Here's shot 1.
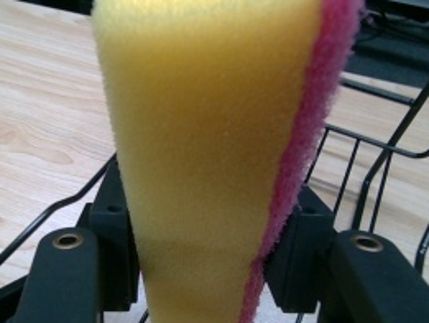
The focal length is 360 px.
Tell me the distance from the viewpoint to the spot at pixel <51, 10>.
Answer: approx. 14.5 in
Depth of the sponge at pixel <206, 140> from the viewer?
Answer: approx. 1.8 in
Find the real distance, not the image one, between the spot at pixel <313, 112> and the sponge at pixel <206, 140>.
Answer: approx. 0.5 in
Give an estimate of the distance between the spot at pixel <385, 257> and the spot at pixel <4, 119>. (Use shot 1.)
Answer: approx. 10.6 in
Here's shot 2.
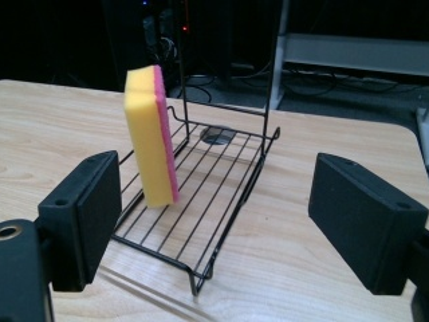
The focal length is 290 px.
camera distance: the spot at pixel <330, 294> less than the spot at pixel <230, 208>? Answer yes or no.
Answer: yes
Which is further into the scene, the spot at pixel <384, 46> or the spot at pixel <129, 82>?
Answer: the spot at pixel <384, 46>
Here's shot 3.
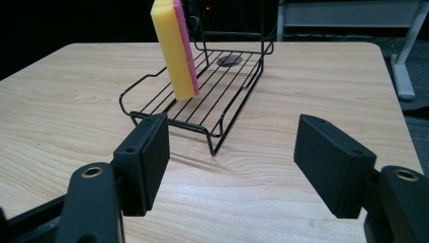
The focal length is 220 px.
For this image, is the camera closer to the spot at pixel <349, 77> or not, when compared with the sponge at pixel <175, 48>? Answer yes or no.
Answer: no
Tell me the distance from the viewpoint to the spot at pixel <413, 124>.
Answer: approx. 39.9 in
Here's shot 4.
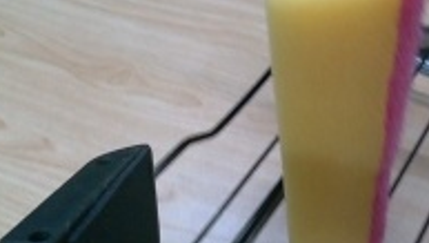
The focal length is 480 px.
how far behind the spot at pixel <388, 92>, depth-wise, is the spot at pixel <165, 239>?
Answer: approx. 4.9 in
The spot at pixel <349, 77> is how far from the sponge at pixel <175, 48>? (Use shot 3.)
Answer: approx. 10.1 in
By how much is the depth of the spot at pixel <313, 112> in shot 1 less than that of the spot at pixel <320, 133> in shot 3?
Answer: 1.5 in
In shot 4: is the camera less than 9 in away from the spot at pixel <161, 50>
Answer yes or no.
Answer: no
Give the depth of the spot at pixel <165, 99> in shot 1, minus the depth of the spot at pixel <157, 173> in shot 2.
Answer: -7.9 in
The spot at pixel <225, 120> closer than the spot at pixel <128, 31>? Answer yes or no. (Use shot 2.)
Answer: yes
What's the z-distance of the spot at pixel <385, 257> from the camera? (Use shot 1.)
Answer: approx. 2.7 in
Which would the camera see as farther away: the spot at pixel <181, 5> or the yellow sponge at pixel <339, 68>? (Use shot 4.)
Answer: the spot at pixel <181, 5>
